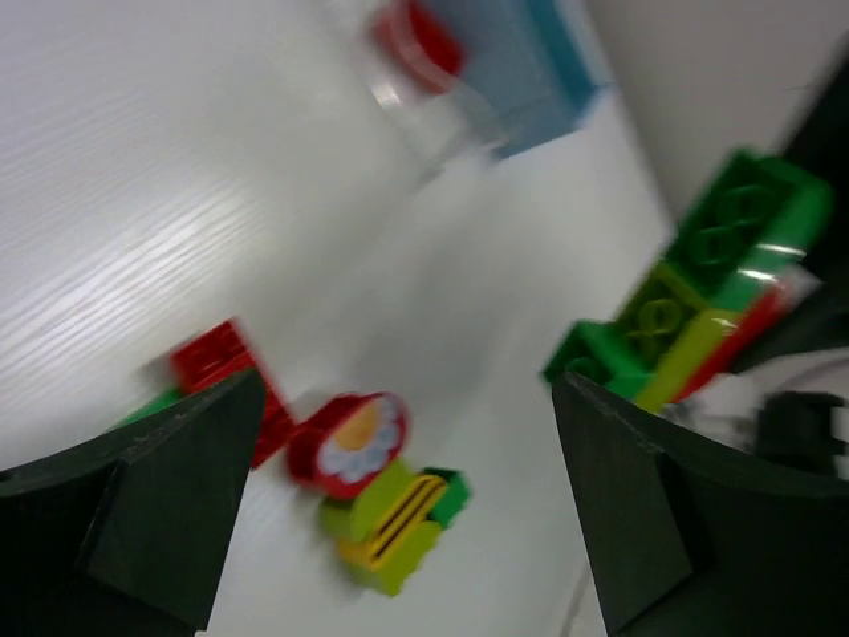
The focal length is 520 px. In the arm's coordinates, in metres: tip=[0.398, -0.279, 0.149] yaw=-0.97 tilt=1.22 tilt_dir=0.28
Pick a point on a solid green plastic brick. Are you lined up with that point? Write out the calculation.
Solid green plastic brick: at (756, 219)
Going straight down, the gripper lands at: (223, 408)
Offset right in the picture ~ 0.086 m
Offset up in the picture ~ 0.051 m
Picture right, in the arm's axes = (cos(yaw), sin(yaw)) = (cos(-0.97), sin(-0.97)) = (0.565, -0.825)
Picture up, in the arm's axes = (-sin(yaw), cos(yaw)) = (0.825, 0.565)
Move = offset right * picture right + offset up * picture up = 0.086 * (0.565, -0.825) + 0.051 * (0.825, 0.565) = (0.091, -0.042) m
Goal = tip + move = (0.398, -0.279) + (0.091, -0.042) = (0.489, -0.321) m
Distance to move = sqrt(0.091**2 + (-0.042)**2) = 0.100 m
Lined up (within 0.02 m)? 0.100 >= 0.02, so no
